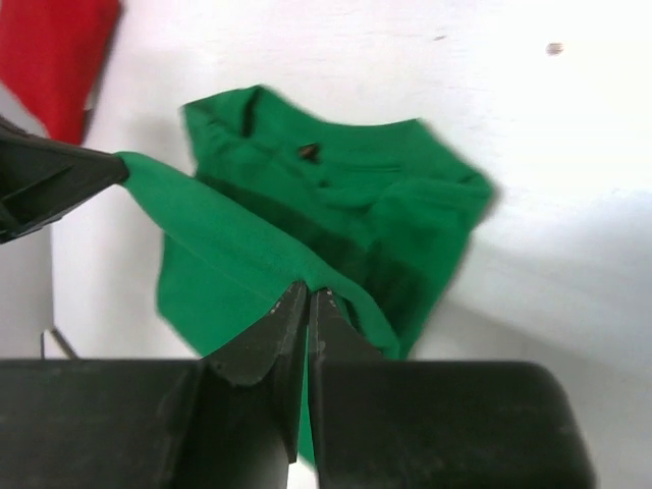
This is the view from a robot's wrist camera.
**Question:** From where this photo was taken, how far away is pixel (154, 239)?
**Answer:** 0.420 m.

**Question:** Does pixel (357, 170) appear closer to the camera than pixel (257, 155) in this picture?
**Answer:** Yes.

**Question:** What's the z-distance of pixel (549, 240) from the camera?
**Answer:** 0.178 m.

**Question:** Looking at this photo, what's the depth of pixel (557, 121)?
**Answer:** 0.170 m.

**Question:** I want to know how far pixel (614, 419) is from the camera.
**Answer:** 0.170 m.

